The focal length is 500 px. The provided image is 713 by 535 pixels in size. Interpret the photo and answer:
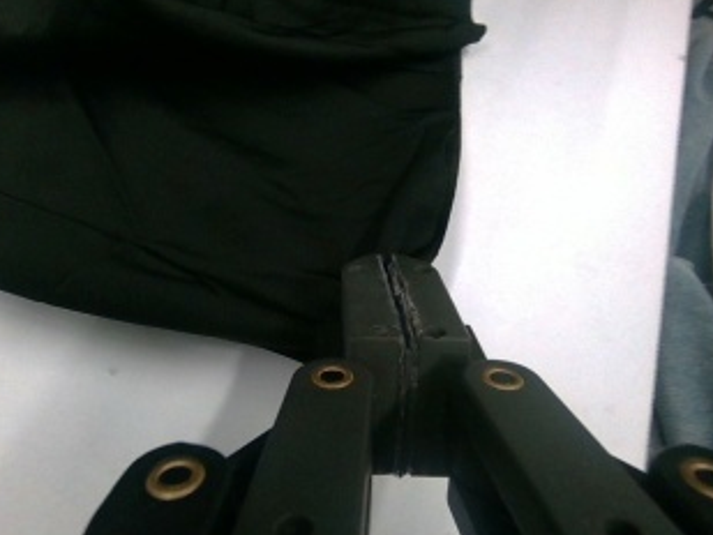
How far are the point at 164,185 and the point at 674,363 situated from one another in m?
0.224

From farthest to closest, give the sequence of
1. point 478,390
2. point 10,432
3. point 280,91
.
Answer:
point 280,91 → point 10,432 → point 478,390

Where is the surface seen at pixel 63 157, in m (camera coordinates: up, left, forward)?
(0.029, 0.079, 0.130)

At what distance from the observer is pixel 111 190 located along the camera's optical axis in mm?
129

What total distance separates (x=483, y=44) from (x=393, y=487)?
0.147m

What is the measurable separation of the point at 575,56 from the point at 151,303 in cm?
16.5

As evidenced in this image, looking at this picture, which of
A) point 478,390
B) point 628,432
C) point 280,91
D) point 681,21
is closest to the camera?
point 478,390

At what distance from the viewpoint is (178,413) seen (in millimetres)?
113

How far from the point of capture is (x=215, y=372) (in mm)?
118

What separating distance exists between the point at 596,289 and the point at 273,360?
9.3 centimetres

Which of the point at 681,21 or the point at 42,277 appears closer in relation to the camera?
the point at 42,277

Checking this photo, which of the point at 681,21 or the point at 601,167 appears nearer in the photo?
the point at 601,167

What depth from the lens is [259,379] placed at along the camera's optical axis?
0.116 metres

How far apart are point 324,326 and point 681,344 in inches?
7.51

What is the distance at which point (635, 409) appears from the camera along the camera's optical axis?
13.0 cm

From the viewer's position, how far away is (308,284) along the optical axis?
122mm

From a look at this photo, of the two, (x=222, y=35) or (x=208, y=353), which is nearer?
(x=208, y=353)

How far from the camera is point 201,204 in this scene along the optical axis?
132mm

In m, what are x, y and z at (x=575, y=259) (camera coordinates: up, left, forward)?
(0.002, -0.063, 0.145)

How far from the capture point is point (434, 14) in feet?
0.574

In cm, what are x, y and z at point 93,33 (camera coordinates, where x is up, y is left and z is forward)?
(6.9, 7.7, 14.2)

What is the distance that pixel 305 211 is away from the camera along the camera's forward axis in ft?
0.445

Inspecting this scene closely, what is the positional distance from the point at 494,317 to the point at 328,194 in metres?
0.056
